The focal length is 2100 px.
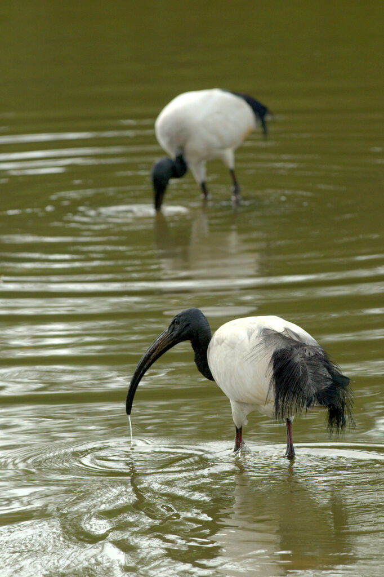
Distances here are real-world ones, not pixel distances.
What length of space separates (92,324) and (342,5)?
39.2m

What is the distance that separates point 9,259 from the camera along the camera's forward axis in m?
19.0

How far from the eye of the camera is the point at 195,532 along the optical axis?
29.1 feet

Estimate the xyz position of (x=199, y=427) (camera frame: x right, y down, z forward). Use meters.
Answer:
(0.04, 0.74, 11.19)

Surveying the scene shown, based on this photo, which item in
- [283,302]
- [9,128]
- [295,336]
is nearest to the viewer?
[295,336]

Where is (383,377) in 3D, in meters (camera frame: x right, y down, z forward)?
(1.12, 0.52, 12.35)

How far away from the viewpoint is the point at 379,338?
13.7 m

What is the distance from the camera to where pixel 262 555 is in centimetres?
837

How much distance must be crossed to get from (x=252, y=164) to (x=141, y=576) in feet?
64.1

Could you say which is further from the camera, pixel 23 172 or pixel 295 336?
pixel 23 172

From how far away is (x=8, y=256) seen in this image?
19.3 meters

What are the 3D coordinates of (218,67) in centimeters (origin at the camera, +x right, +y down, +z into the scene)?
(50, -417, 3969)

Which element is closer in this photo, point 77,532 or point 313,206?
point 77,532

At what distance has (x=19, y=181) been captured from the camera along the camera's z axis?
26172 mm

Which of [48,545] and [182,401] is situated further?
[182,401]

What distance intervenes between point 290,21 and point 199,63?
9.91 meters

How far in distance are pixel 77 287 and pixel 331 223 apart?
4.26 metres

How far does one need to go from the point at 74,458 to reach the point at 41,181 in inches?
624

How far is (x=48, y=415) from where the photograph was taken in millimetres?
11789

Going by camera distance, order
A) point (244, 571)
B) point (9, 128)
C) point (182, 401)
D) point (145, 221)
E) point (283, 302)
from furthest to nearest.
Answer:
1. point (9, 128)
2. point (145, 221)
3. point (283, 302)
4. point (182, 401)
5. point (244, 571)

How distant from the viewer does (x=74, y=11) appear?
188 ft

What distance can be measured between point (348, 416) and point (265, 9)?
4417 centimetres

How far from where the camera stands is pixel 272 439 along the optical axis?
35.5 ft
